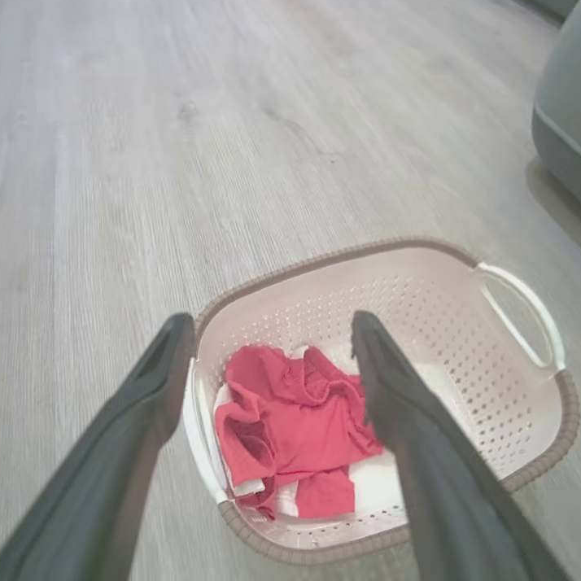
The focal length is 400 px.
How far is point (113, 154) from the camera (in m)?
0.771
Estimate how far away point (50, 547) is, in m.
0.058
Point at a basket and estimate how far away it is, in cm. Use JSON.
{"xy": [412, 281], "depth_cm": 43.9}
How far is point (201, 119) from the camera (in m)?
0.821
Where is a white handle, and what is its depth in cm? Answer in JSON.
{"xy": [552, 364], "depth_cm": 31.9}
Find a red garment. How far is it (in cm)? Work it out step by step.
Pixel: (292, 431)
Edge pixels: (298, 359), (298, 515)
Size in pixels = 515 - 359 = 156 px
True size ≈ 15.9 cm
Depth = focal length * true size / size in pixels = 400 * 15.9 / 156 = 40.8 cm
